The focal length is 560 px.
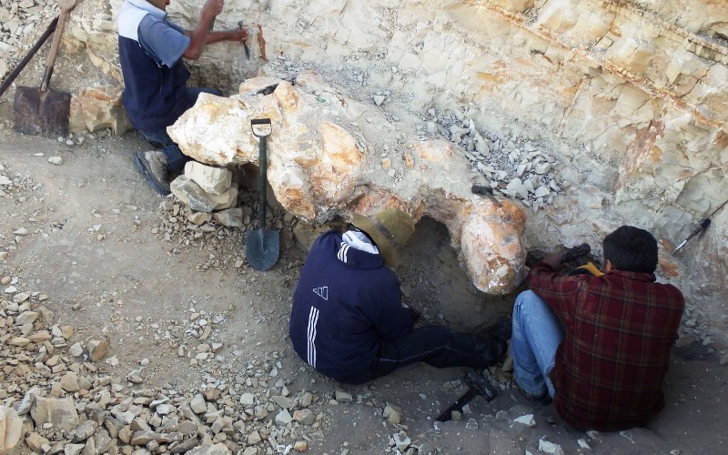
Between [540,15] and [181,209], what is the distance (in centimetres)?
279

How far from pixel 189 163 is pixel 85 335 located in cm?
133

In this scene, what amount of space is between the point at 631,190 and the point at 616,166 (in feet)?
0.70

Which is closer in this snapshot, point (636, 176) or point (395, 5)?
point (636, 176)

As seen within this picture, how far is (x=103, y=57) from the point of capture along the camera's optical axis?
445cm

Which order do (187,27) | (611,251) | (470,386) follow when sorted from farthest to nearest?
(187,27) → (470,386) → (611,251)

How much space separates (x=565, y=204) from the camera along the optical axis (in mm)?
3635

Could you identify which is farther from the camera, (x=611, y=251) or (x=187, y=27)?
(x=187, y=27)

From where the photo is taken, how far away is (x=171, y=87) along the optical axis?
411 centimetres

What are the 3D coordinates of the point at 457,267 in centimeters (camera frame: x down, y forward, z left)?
(29, 402, -67)

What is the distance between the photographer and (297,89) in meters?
3.75

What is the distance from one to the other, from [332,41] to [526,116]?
1.56 m

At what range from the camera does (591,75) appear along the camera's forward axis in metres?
3.49

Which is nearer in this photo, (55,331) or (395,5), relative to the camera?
(55,331)

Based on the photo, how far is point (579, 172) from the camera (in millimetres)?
3725

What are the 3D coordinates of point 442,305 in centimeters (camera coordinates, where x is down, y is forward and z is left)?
(57, 410, -57)

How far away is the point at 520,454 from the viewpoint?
292 cm

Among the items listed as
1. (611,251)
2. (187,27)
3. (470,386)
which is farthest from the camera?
(187,27)

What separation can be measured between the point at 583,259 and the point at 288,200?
76.2 inches

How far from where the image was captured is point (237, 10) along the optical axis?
433cm

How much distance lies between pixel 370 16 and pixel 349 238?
187 centimetres

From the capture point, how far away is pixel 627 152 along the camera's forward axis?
357 centimetres

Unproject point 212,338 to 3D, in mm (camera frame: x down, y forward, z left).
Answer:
(711, 3582, 966)
